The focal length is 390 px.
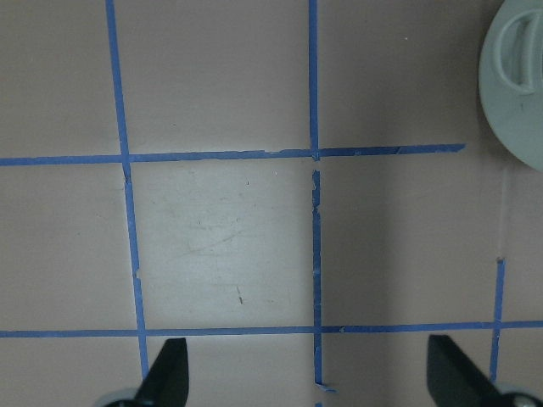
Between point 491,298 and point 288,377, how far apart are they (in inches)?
11.49

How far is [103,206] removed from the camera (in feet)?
1.66

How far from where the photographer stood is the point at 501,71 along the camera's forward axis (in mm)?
347

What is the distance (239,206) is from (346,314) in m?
0.20

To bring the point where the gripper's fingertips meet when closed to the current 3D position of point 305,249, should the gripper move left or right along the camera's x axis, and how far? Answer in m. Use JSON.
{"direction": "right", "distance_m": 0.028}

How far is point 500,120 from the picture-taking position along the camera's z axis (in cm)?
42.3

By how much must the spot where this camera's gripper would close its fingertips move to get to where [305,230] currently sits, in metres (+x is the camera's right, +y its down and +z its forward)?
(0.028, -0.023, 0.344)

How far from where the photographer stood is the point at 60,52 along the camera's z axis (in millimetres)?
470

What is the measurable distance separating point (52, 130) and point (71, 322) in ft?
0.85

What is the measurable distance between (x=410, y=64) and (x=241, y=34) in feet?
0.67

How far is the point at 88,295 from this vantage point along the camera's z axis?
528 millimetres

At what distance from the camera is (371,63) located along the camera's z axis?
1.527 ft

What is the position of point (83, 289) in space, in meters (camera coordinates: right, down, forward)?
(-0.257, 0.117, 0.526)

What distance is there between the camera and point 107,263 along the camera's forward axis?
0.52 m

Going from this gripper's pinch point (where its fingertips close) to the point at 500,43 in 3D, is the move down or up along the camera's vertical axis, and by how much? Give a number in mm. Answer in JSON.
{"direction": "up", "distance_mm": 200}

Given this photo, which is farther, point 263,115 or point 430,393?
point 263,115

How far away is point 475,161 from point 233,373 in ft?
1.39

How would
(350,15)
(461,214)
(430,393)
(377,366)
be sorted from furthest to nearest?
(377,366)
(461,214)
(350,15)
(430,393)

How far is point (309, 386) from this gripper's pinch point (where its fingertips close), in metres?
0.43

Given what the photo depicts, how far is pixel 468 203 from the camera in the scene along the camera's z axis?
494mm

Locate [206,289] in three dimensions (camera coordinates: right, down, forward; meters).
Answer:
(-0.091, 0.116, 0.523)

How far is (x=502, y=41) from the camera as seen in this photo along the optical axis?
0.36 metres

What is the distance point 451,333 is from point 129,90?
0.52 m

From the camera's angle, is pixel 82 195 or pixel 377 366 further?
pixel 377 366

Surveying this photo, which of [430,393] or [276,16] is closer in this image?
[430,393]

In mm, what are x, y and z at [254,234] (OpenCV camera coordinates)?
(-26, 41, 507)

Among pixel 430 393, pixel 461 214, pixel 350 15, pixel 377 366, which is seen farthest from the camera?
pixel 377 366
